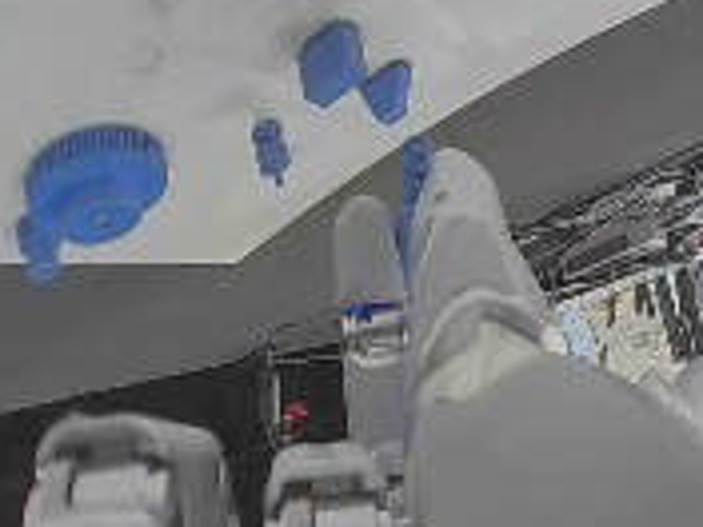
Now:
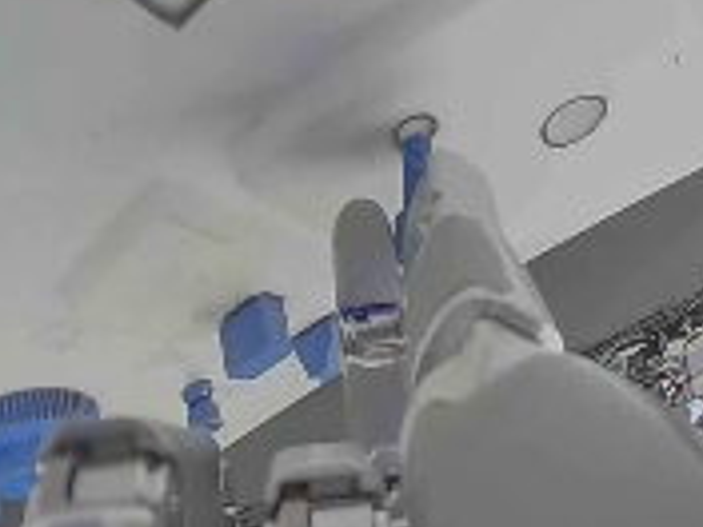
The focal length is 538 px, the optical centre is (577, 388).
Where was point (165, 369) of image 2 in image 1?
[235, 118]
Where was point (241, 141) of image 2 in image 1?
out of view
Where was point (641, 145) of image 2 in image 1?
out of view
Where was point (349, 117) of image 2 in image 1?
out of view
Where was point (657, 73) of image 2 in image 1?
out of view
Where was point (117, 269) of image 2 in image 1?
out of view
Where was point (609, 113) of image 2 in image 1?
out of view
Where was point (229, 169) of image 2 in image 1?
out of view
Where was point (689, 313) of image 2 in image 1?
out of view
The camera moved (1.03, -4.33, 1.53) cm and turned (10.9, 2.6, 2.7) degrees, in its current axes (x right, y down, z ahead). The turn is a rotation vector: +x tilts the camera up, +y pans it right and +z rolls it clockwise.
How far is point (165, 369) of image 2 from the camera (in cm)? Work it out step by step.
In image 1: (235, 118)
Lens distortion: too large to triangulate
Depth ≈ 17.6 cm
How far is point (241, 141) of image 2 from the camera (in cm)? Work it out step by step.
In image 1: out of view, so can't triangulate
Depth ≈ 10.7 cm
